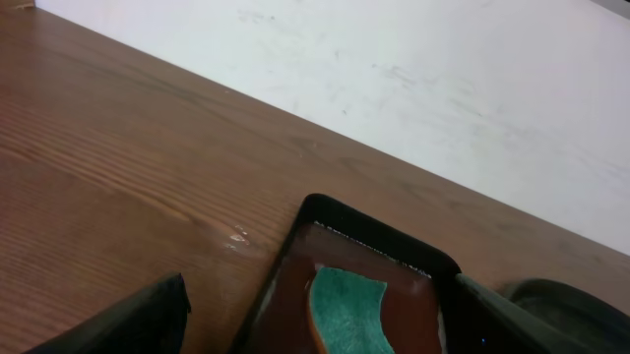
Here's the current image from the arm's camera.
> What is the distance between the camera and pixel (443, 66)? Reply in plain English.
Close to 21.4 inches.
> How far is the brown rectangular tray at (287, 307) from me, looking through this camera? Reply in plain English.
The depth is 10.7 inches.
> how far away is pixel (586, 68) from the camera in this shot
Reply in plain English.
Somewhere near 20.5 inches.
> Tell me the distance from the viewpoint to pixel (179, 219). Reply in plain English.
12.2 inches or so.
